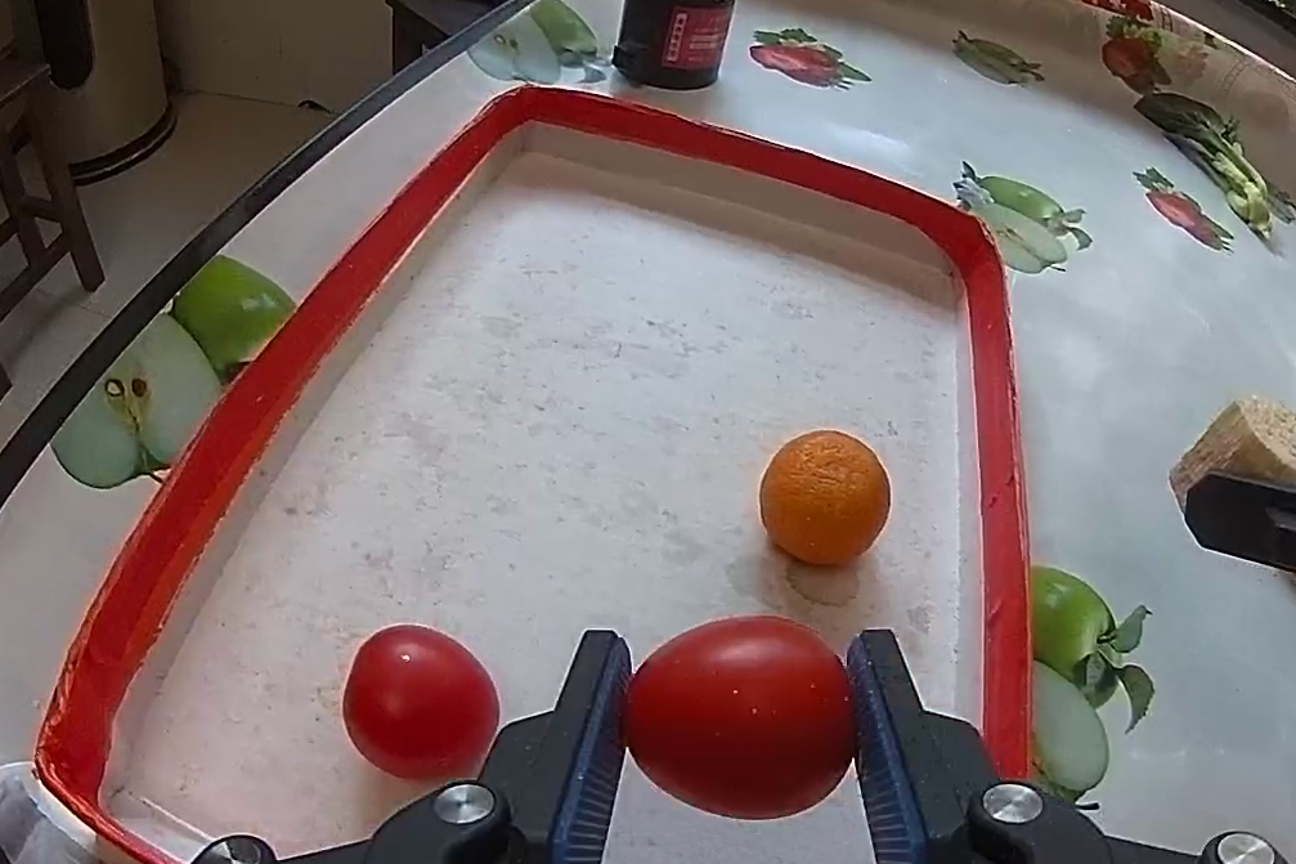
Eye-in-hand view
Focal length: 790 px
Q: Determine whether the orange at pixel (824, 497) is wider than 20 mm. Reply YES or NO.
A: YES
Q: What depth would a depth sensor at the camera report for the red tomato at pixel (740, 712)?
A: 103 mm
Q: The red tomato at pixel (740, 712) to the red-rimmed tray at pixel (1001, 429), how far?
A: 161 mm
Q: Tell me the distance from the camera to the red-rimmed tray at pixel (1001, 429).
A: 236 mm
